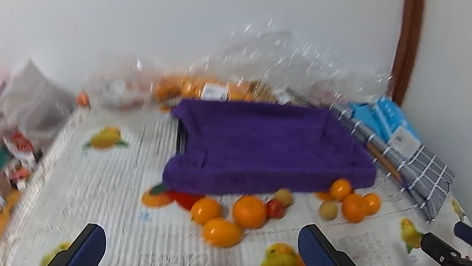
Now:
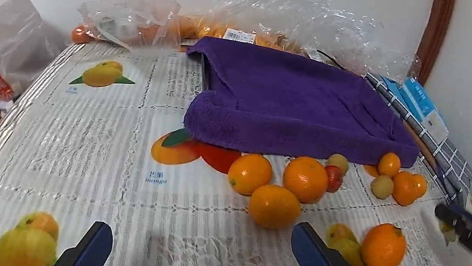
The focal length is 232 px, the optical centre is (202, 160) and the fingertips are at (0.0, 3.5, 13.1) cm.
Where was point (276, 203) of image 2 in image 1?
[220, 231]
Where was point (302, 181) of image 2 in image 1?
[244, 214]
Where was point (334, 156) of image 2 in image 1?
[279, 190]
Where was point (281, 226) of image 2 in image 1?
[227, 245]
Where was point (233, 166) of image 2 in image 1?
[193, 207]
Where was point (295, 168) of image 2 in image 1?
[239, 205]
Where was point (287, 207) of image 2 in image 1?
[229, 233]
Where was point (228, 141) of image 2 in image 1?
[194, 189]
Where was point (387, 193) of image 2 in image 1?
[334, 214]
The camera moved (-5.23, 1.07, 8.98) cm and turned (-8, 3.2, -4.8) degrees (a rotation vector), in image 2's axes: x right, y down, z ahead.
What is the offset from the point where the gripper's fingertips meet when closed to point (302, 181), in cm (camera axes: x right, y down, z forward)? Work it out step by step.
In image 1: (244, 214)
Lens distortion: too large to triangulate
Estimated depth: about 17.3 cm
Right of the camera: about 8.0 cm
Down from the camera: about 1.7 cm
Offset = (right, down, depth) - fingertips = (8.0, 1.7, 17.3) - (0.0, 3.5, 13.1) = (8.0, -1.8, 4.2) cm
If I closed now, would that point be between the fingertips? no
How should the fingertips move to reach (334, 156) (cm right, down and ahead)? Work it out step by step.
In image 1: (279, 190)
Lens distortion: too large to triangulate
Estimated depth: about 20.8 cm
Right of the camera: about 13.4 cm
Down from the camera: about -0.4 cm
Offset = (right, down, depth) - fingertips = (13.4, -0.4, 20.8) - (0.0, 3.5, 13.1) = (13.4, -3.9, 7.7) cm
If I closed now, would that point be between the fingertips? no
